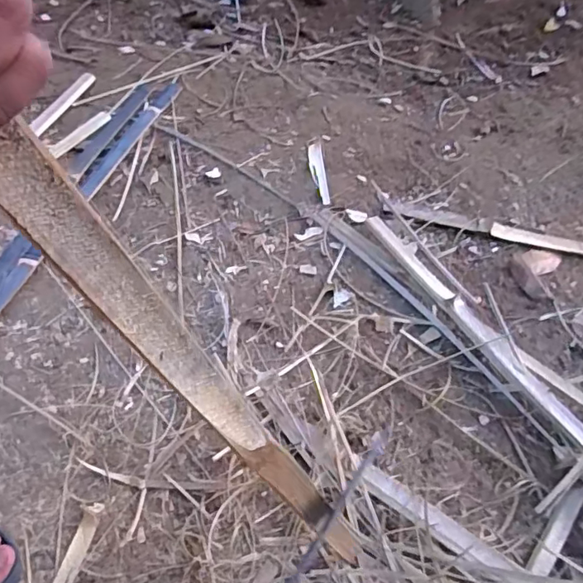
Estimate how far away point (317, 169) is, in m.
0.985
